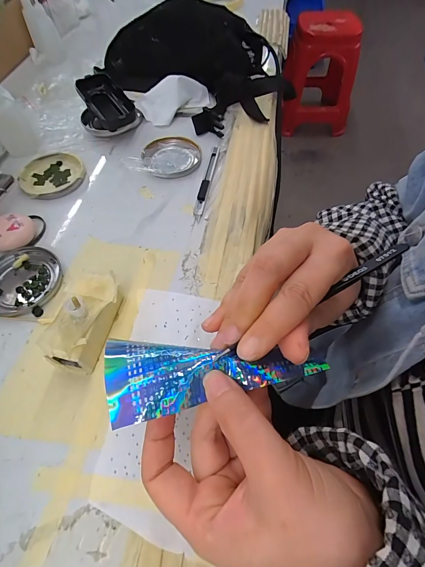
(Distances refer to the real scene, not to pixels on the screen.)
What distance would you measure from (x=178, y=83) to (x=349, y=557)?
553 millimetres

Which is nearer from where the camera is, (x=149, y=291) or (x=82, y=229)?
(x=149, y=291)

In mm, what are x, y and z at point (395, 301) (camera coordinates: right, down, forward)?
(145, 14, 237)

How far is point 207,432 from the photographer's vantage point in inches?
6.48

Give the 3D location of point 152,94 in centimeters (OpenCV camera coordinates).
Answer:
(-9.6, -30.2, 47.8)

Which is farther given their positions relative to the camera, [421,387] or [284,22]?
[284,22]

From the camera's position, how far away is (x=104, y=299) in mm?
257

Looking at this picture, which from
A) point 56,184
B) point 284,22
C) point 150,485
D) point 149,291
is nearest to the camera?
point 150,485

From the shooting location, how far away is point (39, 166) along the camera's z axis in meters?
0.40

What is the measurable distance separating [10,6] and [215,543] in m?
0.85

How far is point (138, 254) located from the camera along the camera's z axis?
0.32 metres

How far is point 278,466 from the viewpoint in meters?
0.13

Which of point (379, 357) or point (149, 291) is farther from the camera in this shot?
point (149, 291)

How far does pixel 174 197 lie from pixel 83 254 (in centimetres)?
12.9

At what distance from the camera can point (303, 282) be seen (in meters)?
0.16

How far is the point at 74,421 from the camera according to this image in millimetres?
237

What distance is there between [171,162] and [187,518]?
1.243 ft

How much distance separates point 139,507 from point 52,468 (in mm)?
72

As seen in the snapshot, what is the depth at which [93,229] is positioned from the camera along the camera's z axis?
1.144 ft

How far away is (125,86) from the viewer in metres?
0.53

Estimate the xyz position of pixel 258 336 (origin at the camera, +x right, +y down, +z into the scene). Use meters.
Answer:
(0.024, 0.028, 0.157)

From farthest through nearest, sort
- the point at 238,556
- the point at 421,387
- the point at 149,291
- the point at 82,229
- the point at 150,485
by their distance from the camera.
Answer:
the point at 82,229
the point at 149,291
the point at 421,387
the point at 150,485
the point at 238,556

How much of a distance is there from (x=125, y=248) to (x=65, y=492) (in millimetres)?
218
